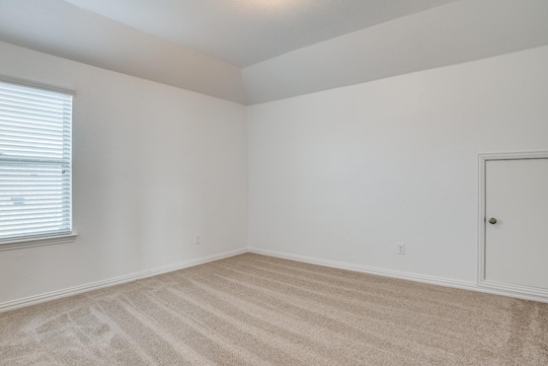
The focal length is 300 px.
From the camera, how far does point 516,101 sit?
3.26 metres

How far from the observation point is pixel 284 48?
3818 millimetres

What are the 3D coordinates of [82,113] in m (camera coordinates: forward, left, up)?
(3.38, 2.17, 0.79)

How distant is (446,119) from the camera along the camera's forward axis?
3631mm

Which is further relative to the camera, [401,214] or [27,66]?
[401,214]

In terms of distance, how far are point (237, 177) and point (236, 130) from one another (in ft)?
2.73

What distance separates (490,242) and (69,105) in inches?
193

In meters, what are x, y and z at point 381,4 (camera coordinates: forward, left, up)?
(2.89, -1.01, 1.68)

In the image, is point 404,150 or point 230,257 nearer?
point 404,150

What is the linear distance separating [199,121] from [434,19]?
127 inches

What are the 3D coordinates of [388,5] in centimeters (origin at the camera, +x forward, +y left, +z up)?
(291, -108, 168)

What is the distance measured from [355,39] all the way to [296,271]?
3066 mm

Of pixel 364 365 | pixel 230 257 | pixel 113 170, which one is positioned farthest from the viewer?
pixel 230 257

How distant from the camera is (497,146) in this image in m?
3.35

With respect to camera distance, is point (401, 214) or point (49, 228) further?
point (401, 214)

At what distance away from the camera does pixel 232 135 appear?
5.19 meters

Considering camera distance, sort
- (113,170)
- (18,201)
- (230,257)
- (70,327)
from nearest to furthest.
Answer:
(70,327)
(18,201)
(113,170)
(230,257)

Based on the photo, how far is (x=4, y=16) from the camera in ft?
8.65

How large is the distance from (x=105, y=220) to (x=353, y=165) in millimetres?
3308

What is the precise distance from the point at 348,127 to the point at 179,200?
8.74 ft

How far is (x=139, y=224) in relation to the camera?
3.88 meters

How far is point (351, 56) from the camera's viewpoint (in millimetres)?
3787

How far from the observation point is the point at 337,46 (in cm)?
370
